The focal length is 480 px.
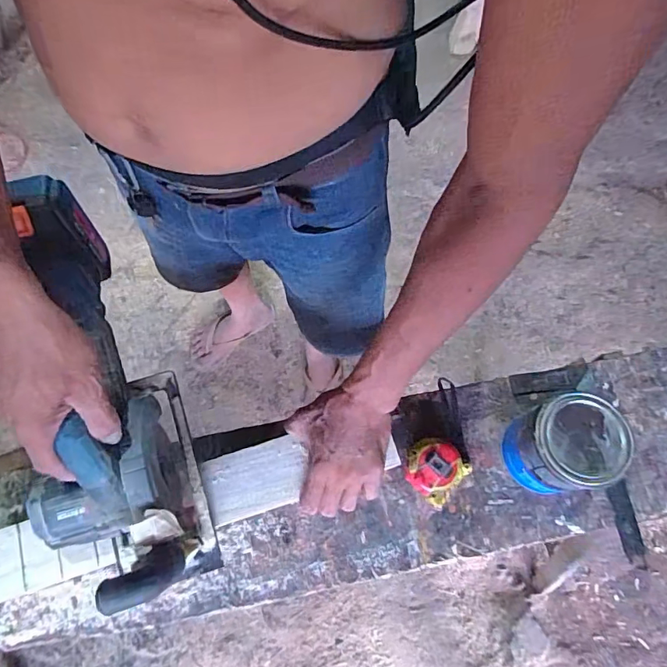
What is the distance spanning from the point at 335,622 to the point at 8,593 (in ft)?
2.783

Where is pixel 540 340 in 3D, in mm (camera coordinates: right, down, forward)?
(603, 19, 1406)

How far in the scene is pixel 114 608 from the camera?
0.415 meters

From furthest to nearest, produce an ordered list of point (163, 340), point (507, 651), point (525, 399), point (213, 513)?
point (163, 340) → point (507, 651) → point (525, 399) → point (213, 513)

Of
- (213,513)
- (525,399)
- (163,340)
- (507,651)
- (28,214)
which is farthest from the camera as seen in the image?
(163,340)

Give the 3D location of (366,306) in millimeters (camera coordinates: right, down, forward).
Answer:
(48, -39, 704)

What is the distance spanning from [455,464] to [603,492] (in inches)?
8.21

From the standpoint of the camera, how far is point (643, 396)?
687 mm

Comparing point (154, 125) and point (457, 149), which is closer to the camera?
point (154, 125)

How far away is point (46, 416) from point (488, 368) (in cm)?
123.4

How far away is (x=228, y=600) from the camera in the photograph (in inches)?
23.18

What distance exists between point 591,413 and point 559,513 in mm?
162

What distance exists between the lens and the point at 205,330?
1368 mm

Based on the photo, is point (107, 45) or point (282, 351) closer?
point (107, 45)

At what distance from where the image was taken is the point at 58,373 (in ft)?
1.205

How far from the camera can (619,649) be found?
45.68 inches

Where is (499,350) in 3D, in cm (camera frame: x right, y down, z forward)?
(49.1, 4.9, 142.3)

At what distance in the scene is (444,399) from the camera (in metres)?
0.672

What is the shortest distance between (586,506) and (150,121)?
0.665m

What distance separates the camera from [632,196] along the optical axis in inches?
63.56

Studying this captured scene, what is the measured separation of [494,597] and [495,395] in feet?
2.574

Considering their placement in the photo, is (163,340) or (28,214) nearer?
(28,214)

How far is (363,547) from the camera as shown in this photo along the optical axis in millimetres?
610
